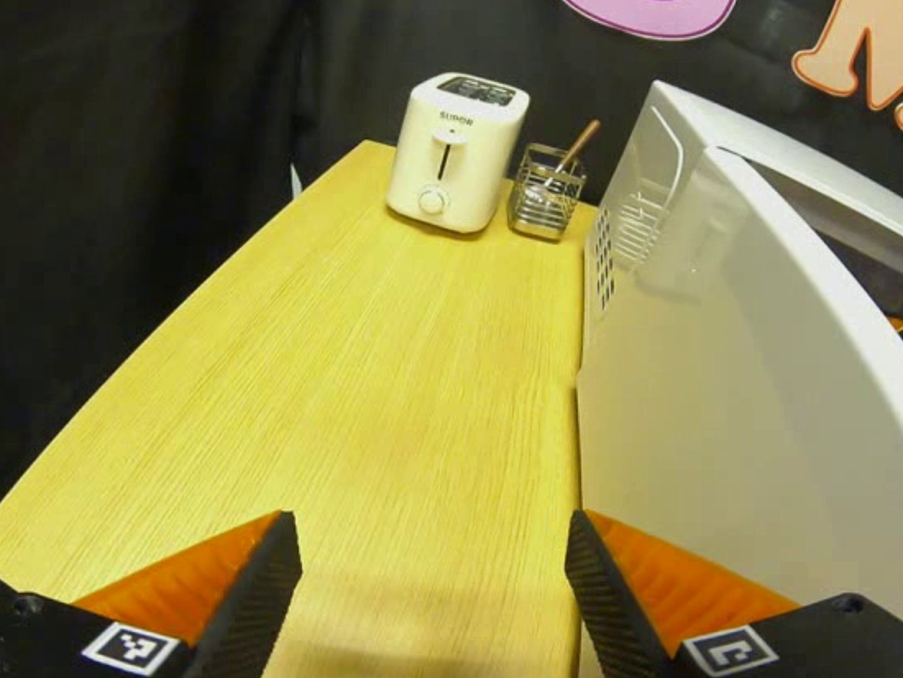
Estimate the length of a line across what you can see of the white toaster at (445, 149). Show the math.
True size ≈ 12.0 cm
Edges: (400, 136), (507, 167)
Size in the image = √((507 − 400)² + (167 − 136)²) = 111 px
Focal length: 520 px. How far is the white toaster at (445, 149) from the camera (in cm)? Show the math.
Distance from the camera = focal length × true size / size in the image = 520 × 12.0 / 111 = 56.2 cm
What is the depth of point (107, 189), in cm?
48.5
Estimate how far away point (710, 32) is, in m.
0.570
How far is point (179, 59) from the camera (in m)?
0.501
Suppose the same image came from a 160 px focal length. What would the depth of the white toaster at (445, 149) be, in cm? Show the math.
Distance from the camera = focal length × true size / size in the image = 160 × 12.0 / 111 = 17.3 cm
